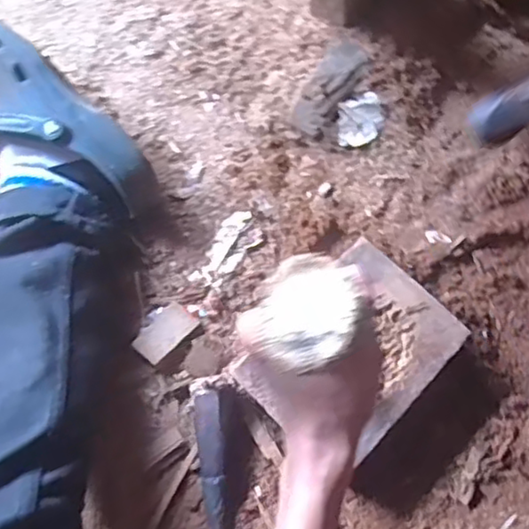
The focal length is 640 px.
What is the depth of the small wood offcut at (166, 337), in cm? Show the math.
Opposite edges: (138, 354), (186, 307)
Actual span ≈ 6.5 cm
Span in the image = √((186 − 138)² + (354 − 307)²) = 67 px
Depth = focal length × actual span ÷ span in the image = 640 × 6.5 ÷ 67 = 62.1 cm
